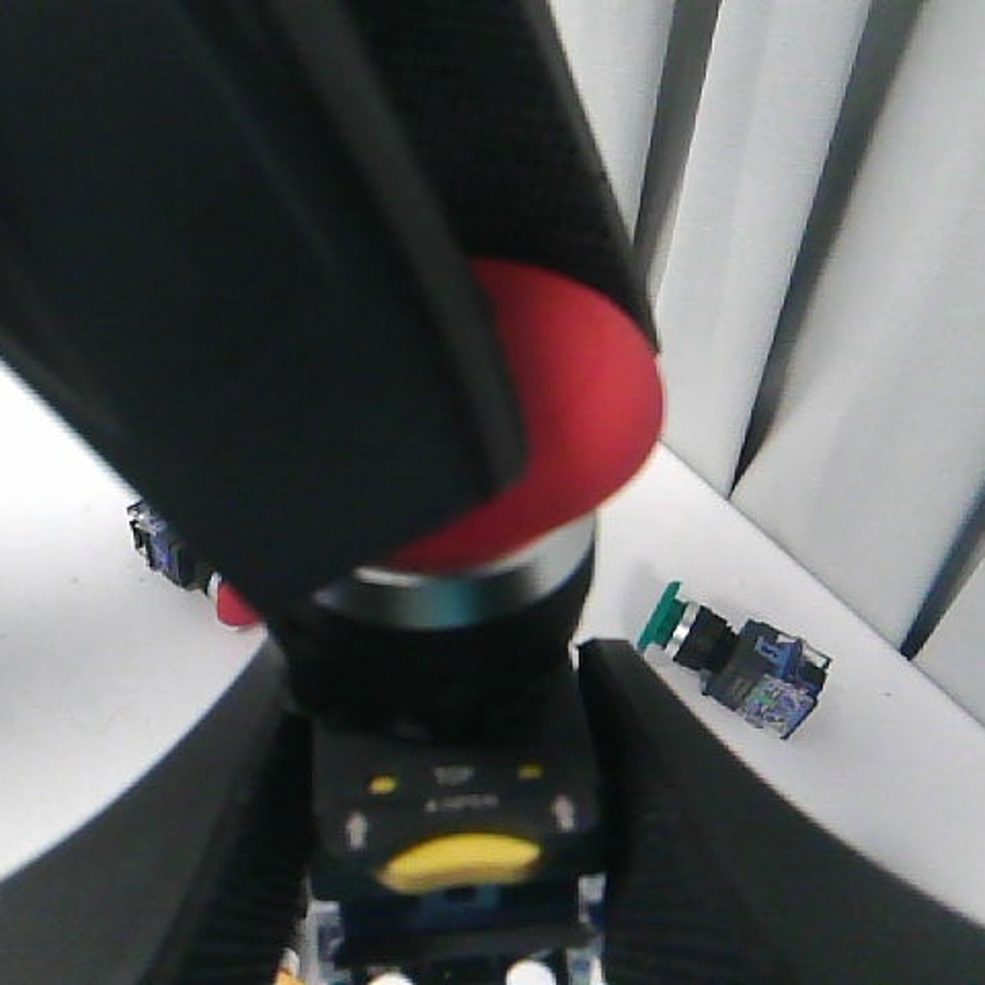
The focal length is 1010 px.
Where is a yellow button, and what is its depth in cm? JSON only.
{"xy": [454, 860], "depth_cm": 8.5}
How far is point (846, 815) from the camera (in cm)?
43.2
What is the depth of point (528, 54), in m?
0.090
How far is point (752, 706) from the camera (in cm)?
45.3
